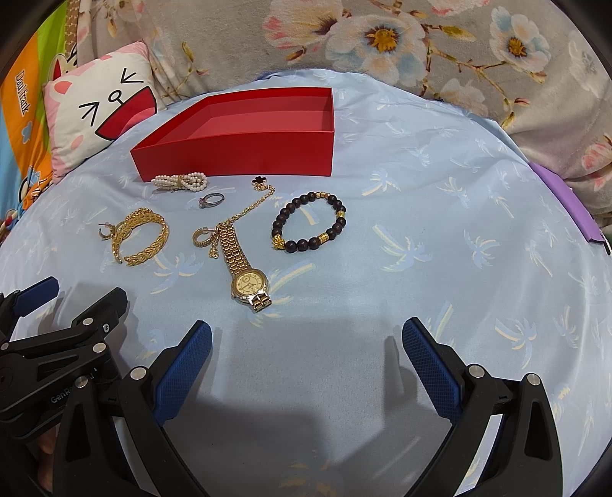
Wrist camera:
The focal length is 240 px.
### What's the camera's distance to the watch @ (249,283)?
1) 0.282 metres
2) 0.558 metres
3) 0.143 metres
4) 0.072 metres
3)

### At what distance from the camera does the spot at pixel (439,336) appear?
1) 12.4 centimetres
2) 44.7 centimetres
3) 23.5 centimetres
1)

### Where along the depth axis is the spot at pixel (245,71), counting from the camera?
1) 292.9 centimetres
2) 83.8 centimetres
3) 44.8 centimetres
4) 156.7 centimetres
3)

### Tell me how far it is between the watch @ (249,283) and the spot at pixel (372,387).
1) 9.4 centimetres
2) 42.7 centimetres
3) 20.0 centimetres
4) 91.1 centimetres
1)

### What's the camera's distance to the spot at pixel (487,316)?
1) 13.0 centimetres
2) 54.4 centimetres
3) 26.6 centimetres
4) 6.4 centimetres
1)

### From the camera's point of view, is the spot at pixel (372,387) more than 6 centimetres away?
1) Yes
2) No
1)

